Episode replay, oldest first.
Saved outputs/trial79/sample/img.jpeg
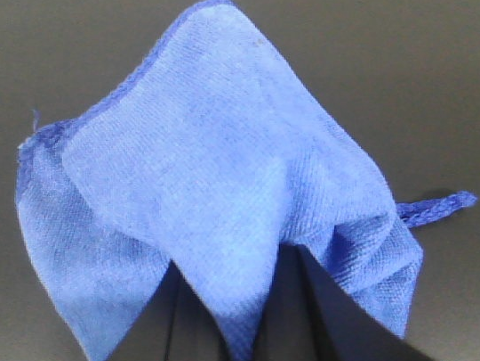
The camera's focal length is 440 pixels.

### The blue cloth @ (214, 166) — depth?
Around 112 millimeters.

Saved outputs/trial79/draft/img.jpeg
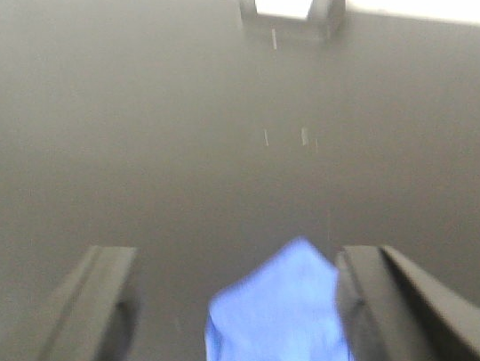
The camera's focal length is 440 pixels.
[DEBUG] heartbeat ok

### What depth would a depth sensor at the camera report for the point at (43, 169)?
Around 566 millimeters.

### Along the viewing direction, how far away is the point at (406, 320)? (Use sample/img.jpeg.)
Around 147 millimeters.

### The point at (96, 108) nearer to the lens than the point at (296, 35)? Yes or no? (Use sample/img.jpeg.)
Yes.

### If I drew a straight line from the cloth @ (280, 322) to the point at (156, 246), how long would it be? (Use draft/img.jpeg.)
Around 153 millimeters.

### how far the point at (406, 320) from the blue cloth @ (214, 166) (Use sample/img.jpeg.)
Around 86 millimeters.

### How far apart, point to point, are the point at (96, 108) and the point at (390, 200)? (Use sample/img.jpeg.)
Around 101 millimeters.

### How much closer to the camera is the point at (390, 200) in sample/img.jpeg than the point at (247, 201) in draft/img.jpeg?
346 millimeters.

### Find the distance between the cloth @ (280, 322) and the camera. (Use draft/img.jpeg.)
Around 379 millimeters.

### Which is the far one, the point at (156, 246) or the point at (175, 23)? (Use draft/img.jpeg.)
The point at (175, 23).

